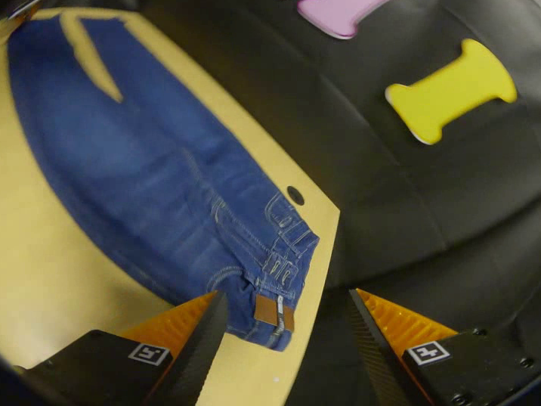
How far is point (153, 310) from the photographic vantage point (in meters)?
0.174

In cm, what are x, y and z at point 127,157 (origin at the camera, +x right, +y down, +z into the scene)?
(-17.6, -5.9, 25.4)

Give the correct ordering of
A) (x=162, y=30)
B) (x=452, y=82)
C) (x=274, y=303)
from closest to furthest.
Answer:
(x=274, y=303) → (x=452, y=82) → (x=162, y=30)

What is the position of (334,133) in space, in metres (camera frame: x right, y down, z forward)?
(0.151, -0.187, 0.538)

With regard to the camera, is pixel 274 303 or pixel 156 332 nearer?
pixel 156 332

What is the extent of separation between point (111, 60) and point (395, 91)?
590 mm

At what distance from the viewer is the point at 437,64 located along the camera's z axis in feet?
1.088

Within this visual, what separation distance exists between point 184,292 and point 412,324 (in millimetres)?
189

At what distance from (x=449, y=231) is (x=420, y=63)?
531 mm

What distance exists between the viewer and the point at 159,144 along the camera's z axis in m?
0.306

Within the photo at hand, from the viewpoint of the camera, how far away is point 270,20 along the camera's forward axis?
0.399 metres

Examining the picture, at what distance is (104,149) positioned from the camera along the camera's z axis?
0.233 metres

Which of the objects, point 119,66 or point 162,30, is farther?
point 162,30

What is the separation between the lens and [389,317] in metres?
0.096

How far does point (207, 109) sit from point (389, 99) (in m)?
0.389

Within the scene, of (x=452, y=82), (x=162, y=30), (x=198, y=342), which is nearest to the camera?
(x=198, y=342)

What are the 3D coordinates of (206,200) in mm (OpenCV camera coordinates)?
(-84, -3, 309)

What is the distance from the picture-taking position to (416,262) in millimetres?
630

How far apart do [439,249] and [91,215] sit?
84.0 cm

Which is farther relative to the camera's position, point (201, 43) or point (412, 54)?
point (201, 43)

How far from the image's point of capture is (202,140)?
1.322 ft

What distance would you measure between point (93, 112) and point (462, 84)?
0.669 metres

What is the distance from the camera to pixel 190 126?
39.6 cm
